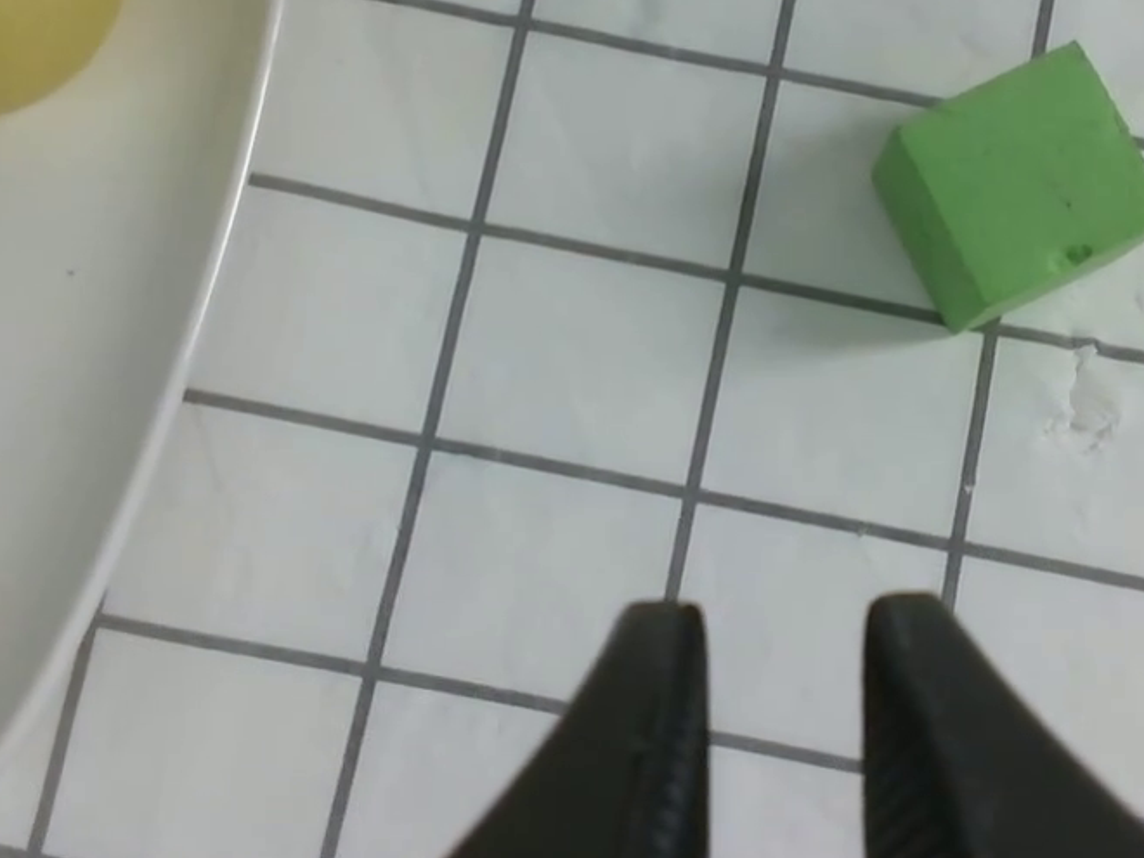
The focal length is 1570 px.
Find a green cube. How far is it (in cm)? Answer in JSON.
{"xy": [1016, 184], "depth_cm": 25.4}
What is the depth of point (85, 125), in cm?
28.4
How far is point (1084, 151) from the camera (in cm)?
25.5
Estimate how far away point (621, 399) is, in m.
0.28
